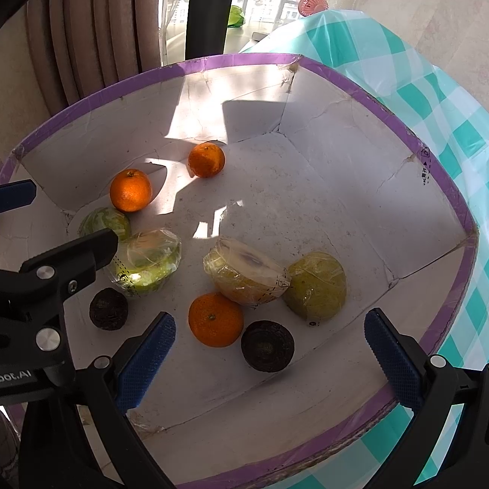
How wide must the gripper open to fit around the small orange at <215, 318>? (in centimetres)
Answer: about 4.0cm
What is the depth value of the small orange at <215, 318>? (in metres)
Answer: about 0.150m
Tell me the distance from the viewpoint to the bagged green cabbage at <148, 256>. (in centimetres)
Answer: about 15.0cm
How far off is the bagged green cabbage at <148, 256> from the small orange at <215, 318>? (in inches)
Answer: about 2.5in
